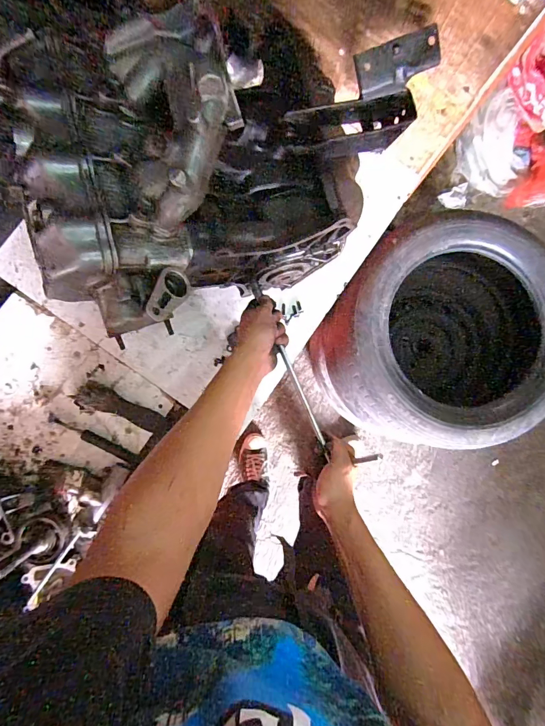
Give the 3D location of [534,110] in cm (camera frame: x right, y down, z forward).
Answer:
(82.9, -80.1, 119.3)

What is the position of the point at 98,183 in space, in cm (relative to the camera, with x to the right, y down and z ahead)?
(-18.7, -19.2, 40.4)

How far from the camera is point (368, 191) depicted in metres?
0.740

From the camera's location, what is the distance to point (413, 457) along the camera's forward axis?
136.3cm

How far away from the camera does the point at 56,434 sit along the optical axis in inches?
27.13

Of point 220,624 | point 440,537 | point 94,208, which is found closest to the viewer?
point 220,624

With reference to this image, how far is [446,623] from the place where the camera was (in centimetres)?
133.1

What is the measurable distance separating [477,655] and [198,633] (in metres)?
1.470

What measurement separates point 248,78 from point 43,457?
69.6 cm

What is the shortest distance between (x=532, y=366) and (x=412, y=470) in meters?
0.607

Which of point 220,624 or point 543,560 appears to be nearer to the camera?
point 220,624

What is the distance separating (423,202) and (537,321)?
28.81 inches

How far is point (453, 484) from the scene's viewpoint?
1.452 m

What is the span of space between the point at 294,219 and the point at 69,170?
28.5 cm

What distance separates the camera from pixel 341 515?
487 mm

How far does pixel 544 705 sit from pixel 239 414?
1.717m

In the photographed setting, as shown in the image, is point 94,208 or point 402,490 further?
point 402,490

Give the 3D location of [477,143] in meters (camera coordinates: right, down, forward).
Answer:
(0.698, -0.747, 1.283)

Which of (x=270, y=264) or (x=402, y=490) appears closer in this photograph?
(x=270, y=264)

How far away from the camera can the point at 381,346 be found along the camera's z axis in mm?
853

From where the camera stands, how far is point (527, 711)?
1.306 m

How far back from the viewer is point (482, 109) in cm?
124.7

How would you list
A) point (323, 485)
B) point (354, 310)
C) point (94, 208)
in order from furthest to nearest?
point (354, 310) > point (323, 485) > point (94, 208)
